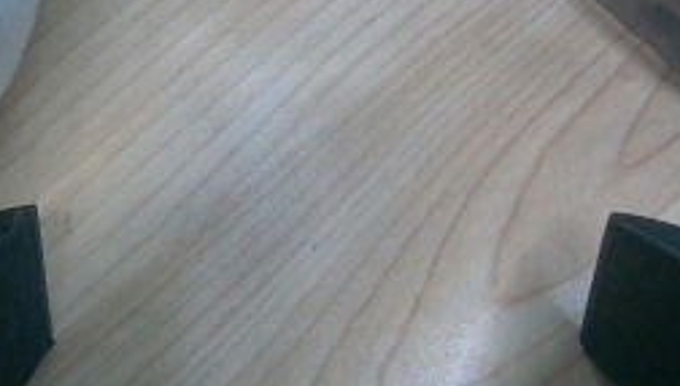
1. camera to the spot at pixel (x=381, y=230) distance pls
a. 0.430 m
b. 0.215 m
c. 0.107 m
c
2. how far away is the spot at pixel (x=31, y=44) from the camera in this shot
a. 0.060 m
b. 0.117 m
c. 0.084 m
b
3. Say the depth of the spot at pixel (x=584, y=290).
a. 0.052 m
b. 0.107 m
b
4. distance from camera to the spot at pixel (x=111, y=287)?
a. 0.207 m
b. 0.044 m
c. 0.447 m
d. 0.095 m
d
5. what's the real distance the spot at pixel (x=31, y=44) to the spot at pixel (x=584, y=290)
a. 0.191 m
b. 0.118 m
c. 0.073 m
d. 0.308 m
b
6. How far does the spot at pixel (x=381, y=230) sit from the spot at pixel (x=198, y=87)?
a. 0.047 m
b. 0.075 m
a
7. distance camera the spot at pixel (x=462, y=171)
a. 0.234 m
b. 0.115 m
b
